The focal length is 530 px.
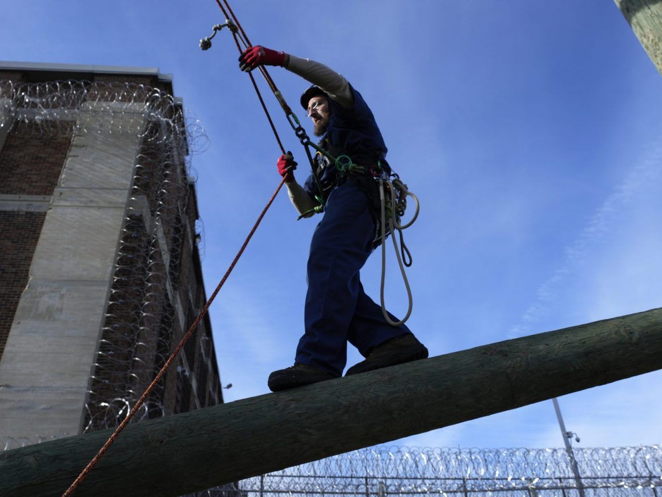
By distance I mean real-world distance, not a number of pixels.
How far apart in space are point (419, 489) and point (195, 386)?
10.1m

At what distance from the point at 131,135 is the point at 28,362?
18.9 ft

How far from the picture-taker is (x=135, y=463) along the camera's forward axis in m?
1.54

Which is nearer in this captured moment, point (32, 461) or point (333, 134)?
point (32, 461)

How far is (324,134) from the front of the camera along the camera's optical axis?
3.51 metres

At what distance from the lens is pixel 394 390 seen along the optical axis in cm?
173

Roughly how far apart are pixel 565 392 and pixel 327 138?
2.13 metres

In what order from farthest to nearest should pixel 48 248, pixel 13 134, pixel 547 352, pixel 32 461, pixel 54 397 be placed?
pixel 13 134 → pixel 48 248 → pixel 54 397 → pixel 547 352 → pixel 32 461

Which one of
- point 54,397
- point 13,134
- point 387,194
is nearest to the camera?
point 387,194

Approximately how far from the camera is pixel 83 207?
1148cm

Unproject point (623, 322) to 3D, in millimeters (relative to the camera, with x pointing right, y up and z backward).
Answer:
(1032, -263, -1926)

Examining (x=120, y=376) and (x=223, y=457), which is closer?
(x=223, y=457)

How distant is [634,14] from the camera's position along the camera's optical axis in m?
3.24

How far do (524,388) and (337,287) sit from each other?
1044 mm

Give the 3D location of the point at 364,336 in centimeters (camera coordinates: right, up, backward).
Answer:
(17, -45, -271)

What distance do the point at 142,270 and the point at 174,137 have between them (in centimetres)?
350

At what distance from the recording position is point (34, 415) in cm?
882

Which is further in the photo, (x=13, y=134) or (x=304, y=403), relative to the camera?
(x=13, y=134)

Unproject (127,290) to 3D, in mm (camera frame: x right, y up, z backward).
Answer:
(-4155, -863, -10680)

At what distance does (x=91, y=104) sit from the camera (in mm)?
12920

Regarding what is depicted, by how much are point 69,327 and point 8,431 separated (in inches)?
78.0

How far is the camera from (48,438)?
8.58 meters

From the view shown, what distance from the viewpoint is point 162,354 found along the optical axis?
12.3m
